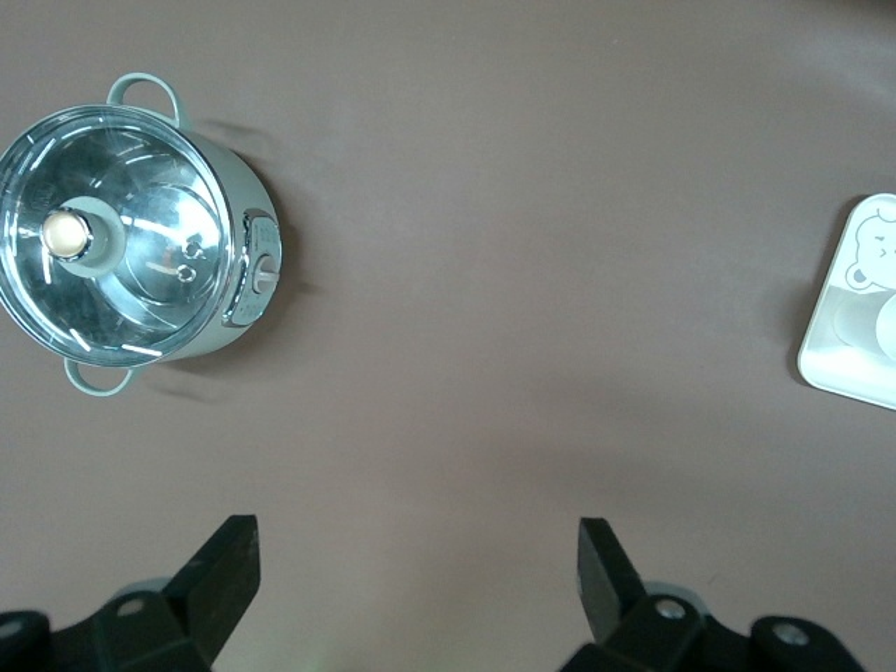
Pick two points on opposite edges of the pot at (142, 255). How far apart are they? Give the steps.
Actual size ≈ 25.2 cm
Edges: (62, 111), (192, 355)
Size in the image = √((192 - 62)² + (355 - 111)²) = 276 px
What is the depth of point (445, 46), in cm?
59.7
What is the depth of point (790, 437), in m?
0.62
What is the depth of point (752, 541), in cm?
63.9
